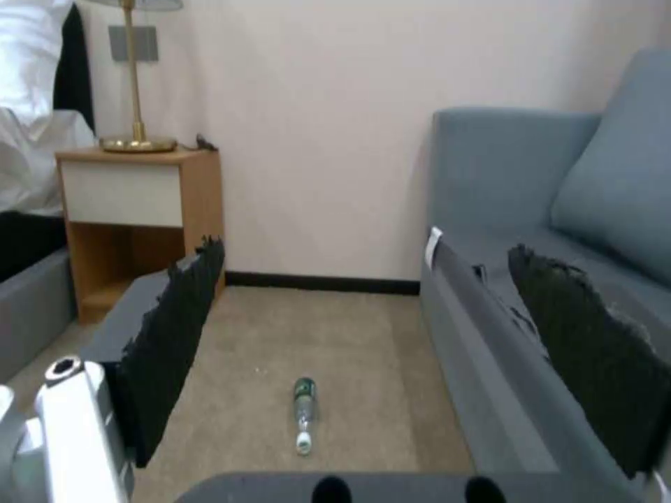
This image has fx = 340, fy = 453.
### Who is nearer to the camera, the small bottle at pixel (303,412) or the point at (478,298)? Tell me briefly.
Going with the point at (478,298).

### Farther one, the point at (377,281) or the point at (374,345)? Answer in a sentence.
The point at (377,281) is the more distant one.

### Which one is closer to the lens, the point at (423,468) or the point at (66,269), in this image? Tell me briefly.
The point at (423,468), I think.

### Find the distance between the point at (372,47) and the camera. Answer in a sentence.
That's 125.6cm.

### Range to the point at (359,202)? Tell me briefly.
Roughly 138.4cm from the viewpoint.

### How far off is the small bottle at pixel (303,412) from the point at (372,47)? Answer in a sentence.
It's about 98.8cm.

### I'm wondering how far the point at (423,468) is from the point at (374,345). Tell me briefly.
Roughly 41.0cm in a straight line.

